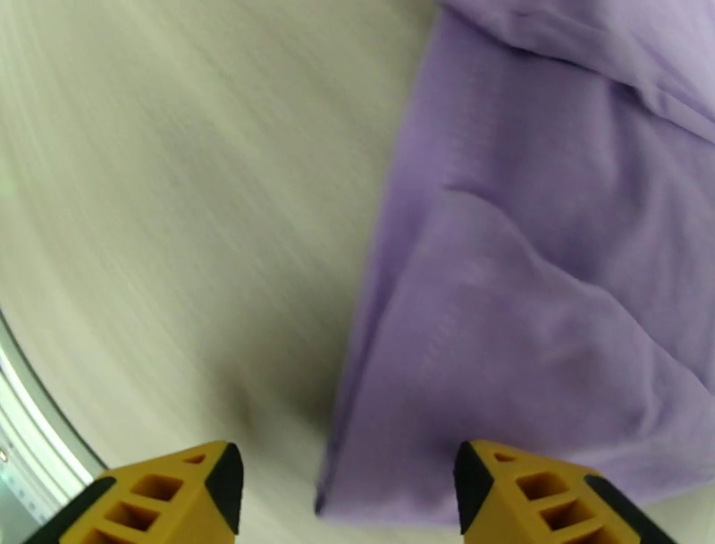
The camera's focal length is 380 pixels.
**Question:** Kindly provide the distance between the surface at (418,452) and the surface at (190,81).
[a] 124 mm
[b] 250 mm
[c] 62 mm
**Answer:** a

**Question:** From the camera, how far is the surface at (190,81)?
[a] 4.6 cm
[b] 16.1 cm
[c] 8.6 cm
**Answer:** c

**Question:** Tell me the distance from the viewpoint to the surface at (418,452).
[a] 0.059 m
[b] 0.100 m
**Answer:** b

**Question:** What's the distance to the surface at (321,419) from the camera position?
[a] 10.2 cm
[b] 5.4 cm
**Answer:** a

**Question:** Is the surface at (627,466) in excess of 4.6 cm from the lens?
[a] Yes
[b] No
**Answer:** a

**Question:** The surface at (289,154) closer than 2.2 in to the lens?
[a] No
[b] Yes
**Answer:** a

